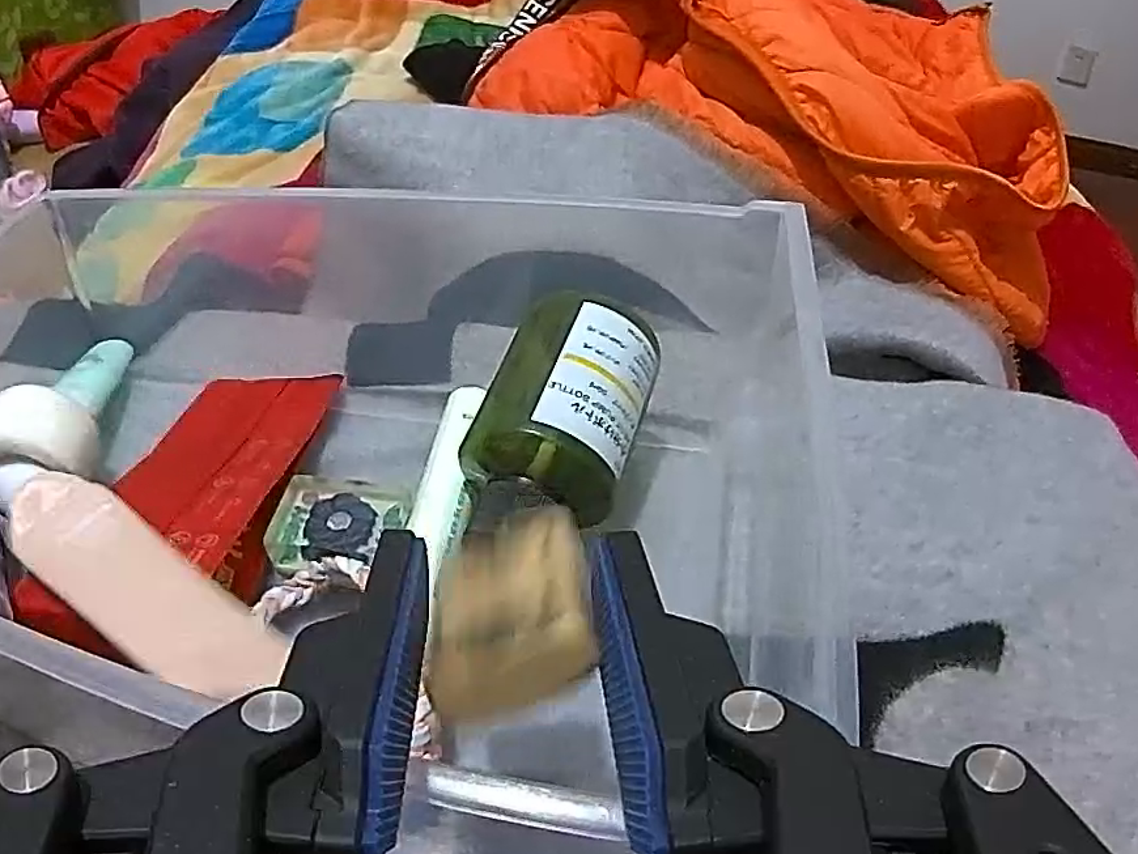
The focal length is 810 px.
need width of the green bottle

roughly 1.5in

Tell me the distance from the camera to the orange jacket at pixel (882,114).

roughly 15.1in

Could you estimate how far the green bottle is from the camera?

roughly 7.6in

